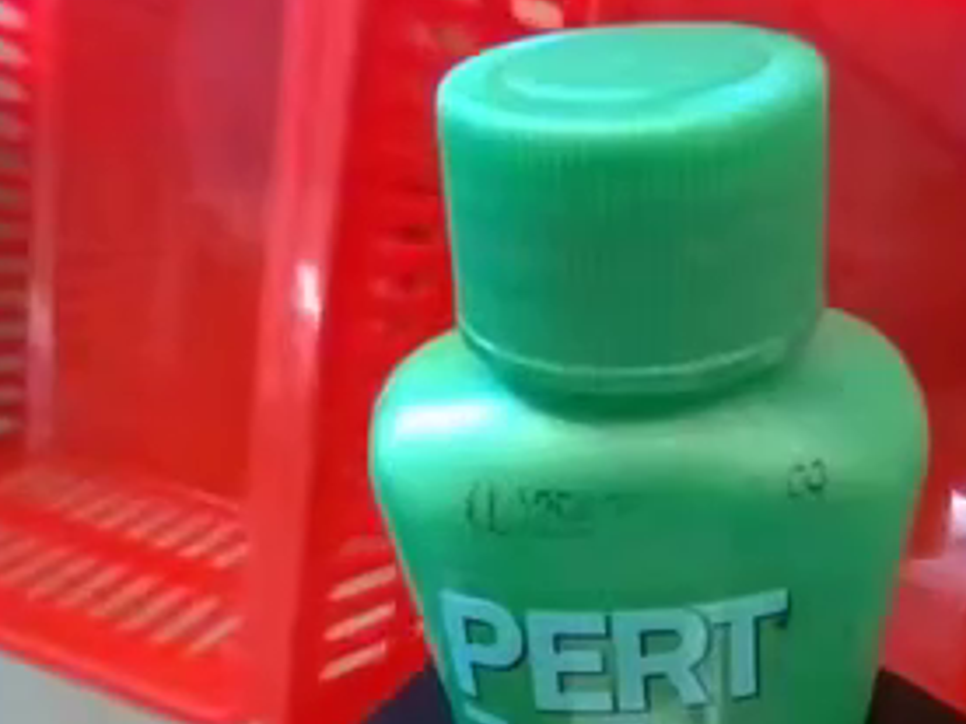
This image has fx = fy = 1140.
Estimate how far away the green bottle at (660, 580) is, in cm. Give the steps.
True span ≈ 3.2 cm
Edge pixels: (407, 580), (897, 580)
Span in pixels = 897 − 407 = 490 px
Distance = focal length × true span / span in pixels = 1140 × 3.2 / 490 = 7.4 cm
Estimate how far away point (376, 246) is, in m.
0.156
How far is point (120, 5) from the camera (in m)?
0.206
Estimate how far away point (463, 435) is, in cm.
7.0
